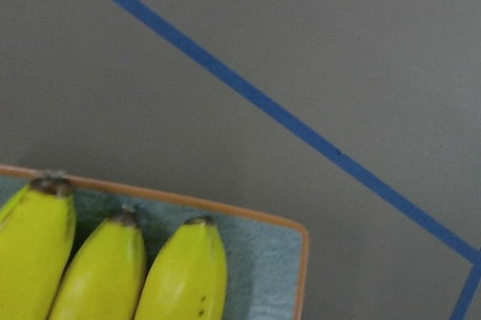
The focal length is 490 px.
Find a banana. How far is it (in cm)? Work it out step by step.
Location: (181, 307)
Edge pixels: (141, 296), (220, 316)
Size in the image = √((220 - 141)² + (316 - 296)²) = 81 px
Real size ≈ 3.6 cm
Distance = focal length × real size / size in the image = 490 × 3.6 / 81 = 21.8 cm
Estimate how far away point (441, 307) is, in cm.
33.8
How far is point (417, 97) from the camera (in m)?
0.361
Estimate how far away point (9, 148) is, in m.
0.269
